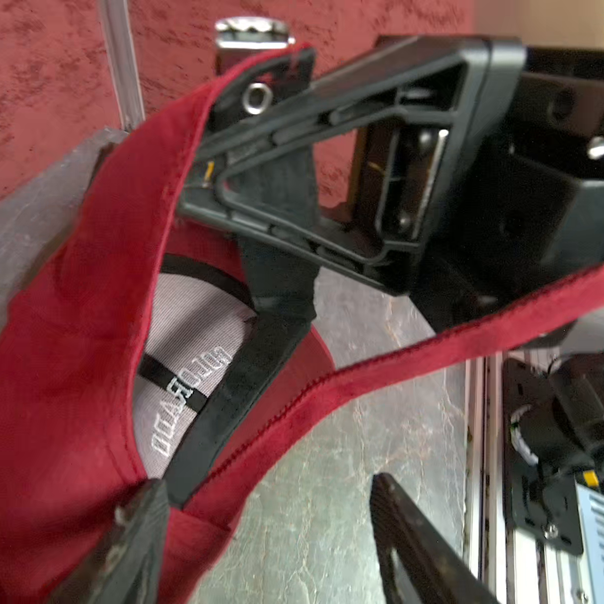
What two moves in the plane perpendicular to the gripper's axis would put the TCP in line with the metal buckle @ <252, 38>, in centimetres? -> 0.4 centimetres left and 10.5 centimetres up
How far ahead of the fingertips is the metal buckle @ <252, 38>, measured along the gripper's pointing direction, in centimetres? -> 4.2 centimetres
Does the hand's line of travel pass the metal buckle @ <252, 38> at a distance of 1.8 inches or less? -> no
